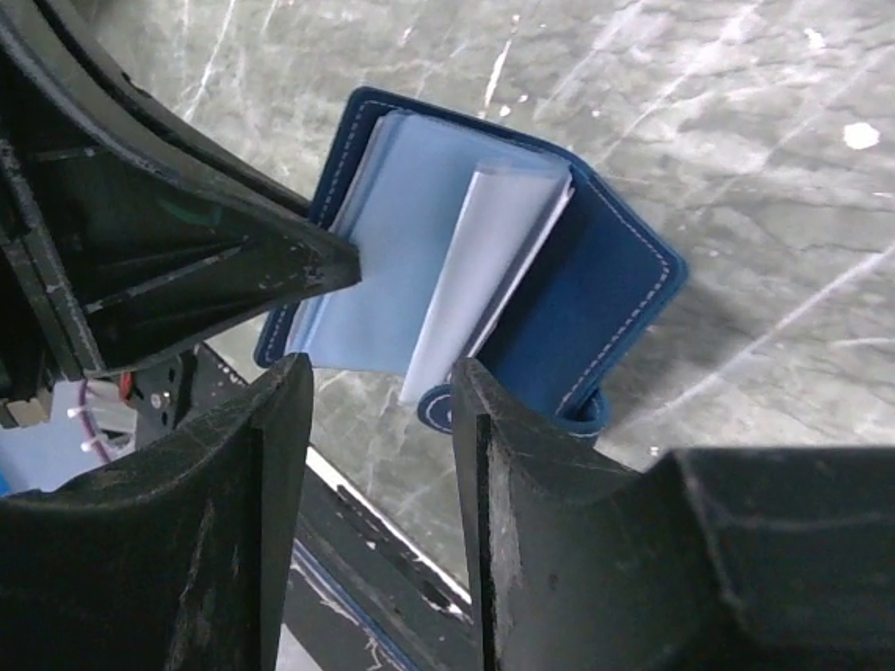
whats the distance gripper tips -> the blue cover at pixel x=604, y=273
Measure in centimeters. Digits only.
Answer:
8
